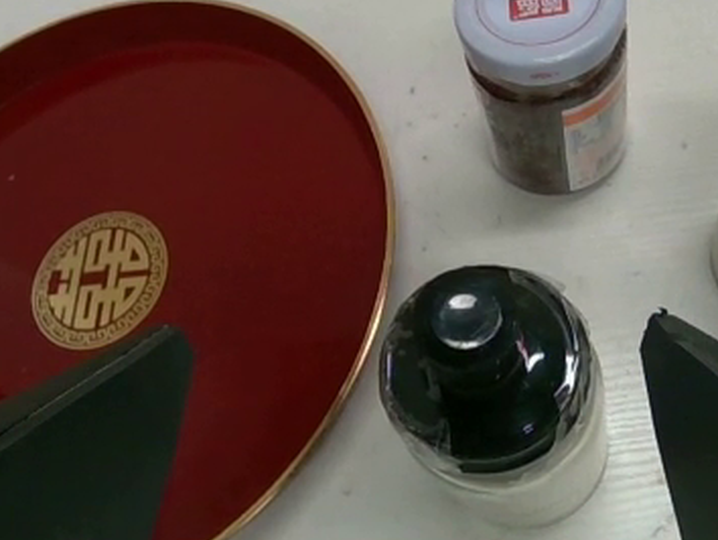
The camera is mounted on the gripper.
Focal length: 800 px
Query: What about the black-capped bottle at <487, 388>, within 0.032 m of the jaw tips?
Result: no
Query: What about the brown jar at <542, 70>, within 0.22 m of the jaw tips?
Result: yes
